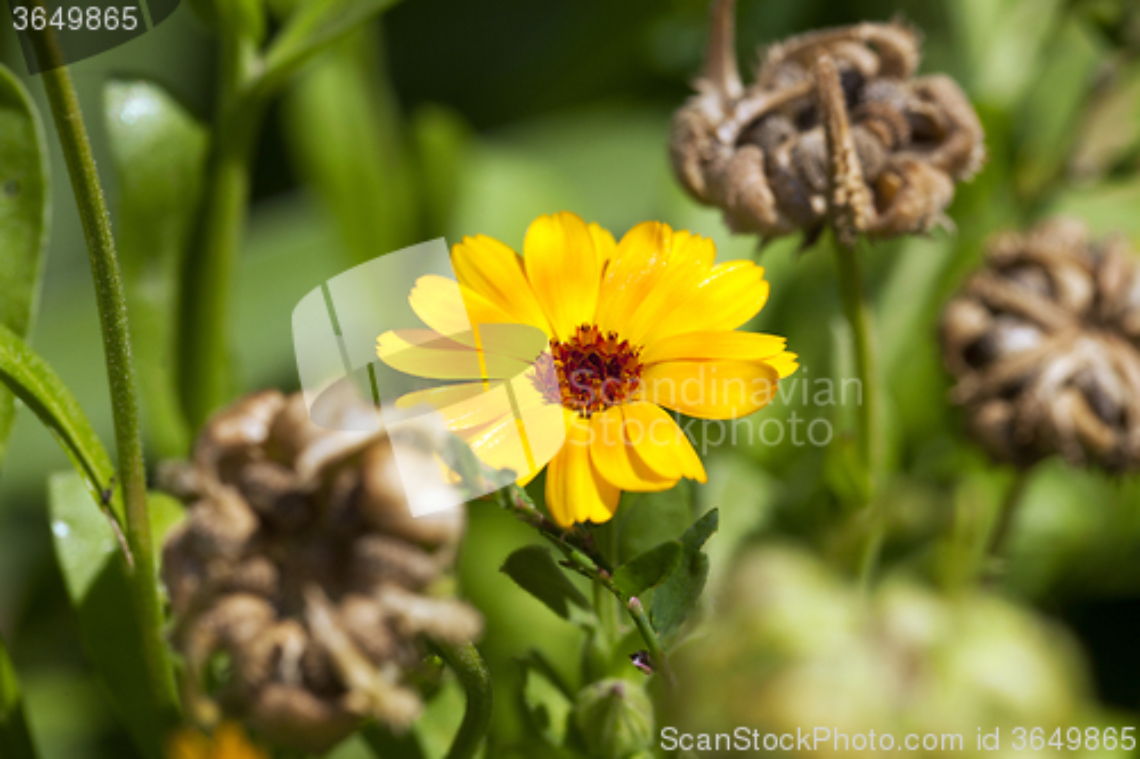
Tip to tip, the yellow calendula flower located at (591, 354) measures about 43 mm.
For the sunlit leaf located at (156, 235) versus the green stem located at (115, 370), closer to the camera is the green stem.
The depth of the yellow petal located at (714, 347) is 165 mm.
